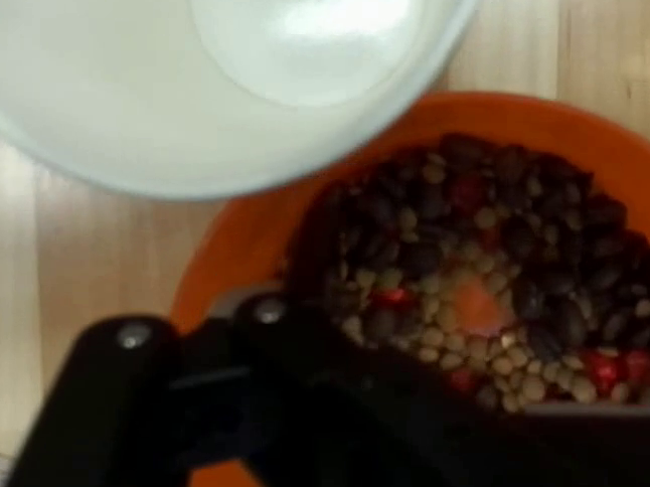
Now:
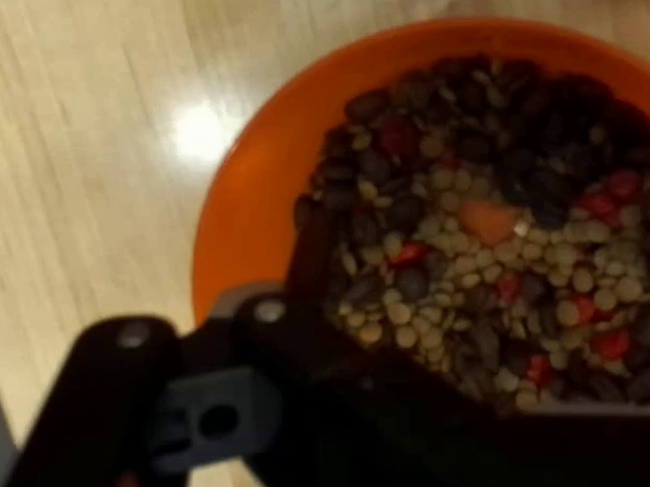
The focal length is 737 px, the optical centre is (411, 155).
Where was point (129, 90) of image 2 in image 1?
out of view
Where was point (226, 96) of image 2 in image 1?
out of view
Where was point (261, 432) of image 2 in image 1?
on the gripper
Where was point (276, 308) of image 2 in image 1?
on the gripper
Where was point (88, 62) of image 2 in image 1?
out of view
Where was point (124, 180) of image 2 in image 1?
out of view
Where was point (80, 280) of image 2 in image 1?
out of view
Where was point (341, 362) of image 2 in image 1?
on the gripper
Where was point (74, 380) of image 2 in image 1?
on the gripper
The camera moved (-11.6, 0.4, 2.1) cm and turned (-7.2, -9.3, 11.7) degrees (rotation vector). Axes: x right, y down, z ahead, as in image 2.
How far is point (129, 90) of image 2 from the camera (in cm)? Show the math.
Match in image 1: out of view, so can't triangulate
Depth by eye ≈ 20.3 cm
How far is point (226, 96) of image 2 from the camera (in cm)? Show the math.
Match in image 1: out of view, so can't triangulate
Depth by eye ≈ 19.8 cm
